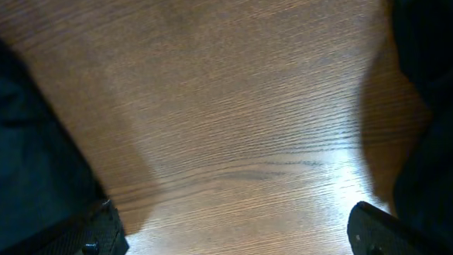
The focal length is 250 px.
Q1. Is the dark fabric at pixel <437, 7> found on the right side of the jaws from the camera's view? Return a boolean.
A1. True

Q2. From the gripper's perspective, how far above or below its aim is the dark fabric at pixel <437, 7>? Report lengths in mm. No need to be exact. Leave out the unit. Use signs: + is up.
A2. 71

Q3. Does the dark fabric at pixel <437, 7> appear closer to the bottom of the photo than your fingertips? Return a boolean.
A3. False

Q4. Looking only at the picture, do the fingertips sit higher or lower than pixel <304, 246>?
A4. Higher

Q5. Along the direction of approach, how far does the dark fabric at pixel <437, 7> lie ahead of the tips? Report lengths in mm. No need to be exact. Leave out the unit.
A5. 108

